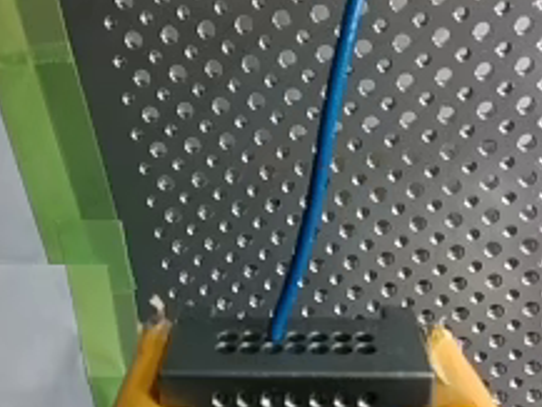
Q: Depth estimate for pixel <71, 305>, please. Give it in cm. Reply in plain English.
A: Pixel <71, 305> sits about 46.9 cm away.
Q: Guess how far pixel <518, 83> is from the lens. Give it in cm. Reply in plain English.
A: About 39.1 cm.
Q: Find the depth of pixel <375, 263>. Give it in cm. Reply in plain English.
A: That's 43.5 cm.
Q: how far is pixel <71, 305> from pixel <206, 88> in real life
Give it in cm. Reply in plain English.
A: About 16.5 cm, straight-line.
